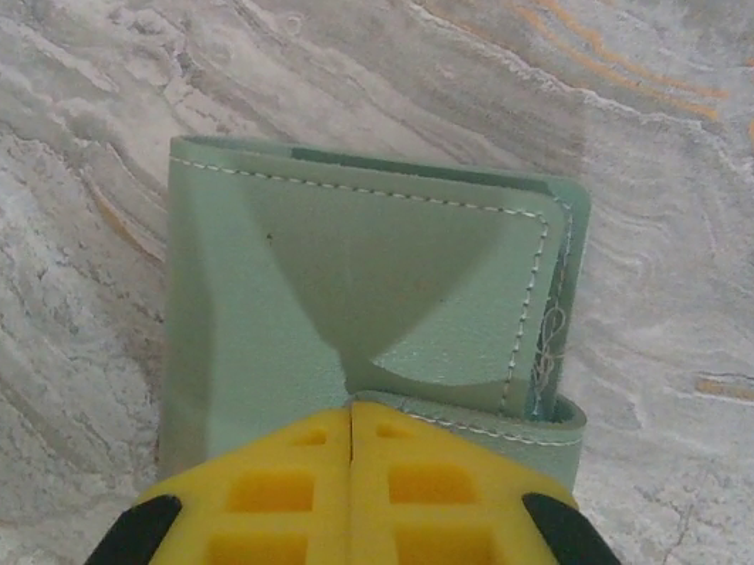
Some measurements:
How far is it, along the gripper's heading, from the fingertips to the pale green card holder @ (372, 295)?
1.4 cm
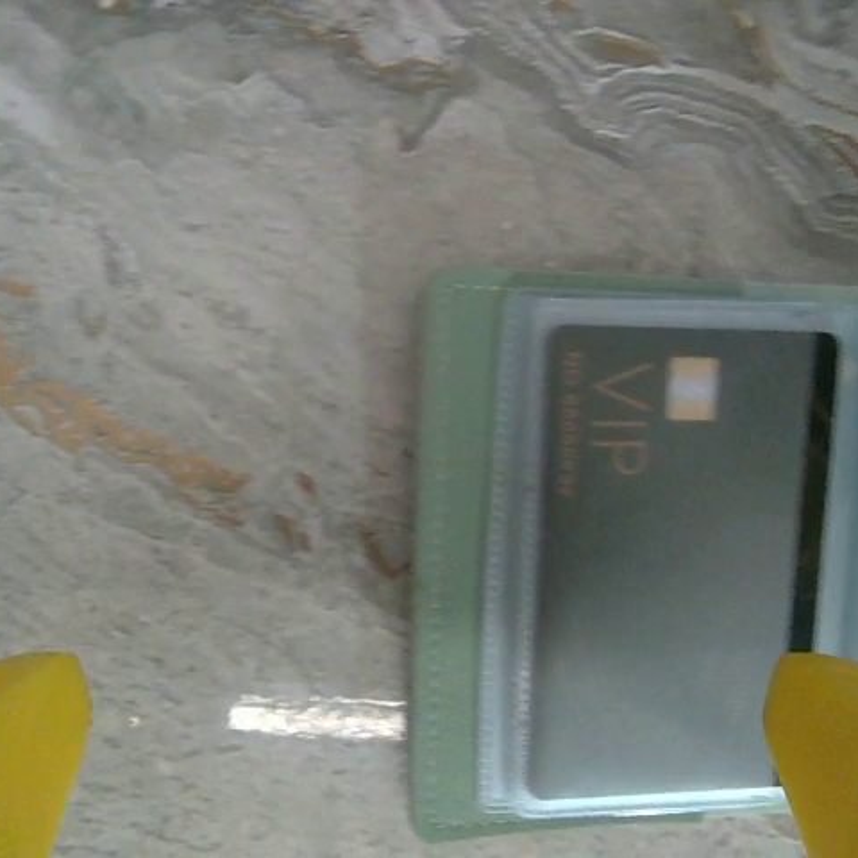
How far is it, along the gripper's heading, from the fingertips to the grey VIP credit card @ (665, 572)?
3.3 cm
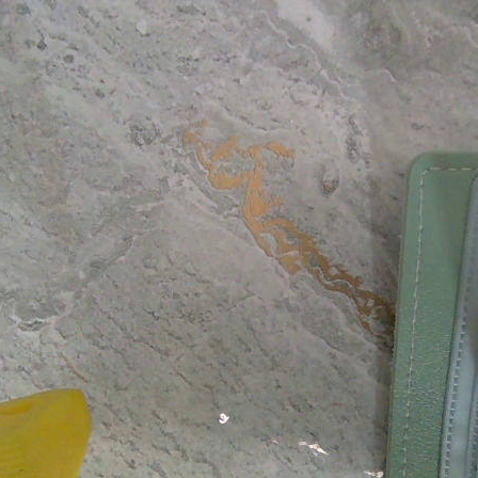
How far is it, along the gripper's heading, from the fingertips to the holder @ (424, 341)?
0.8 cm
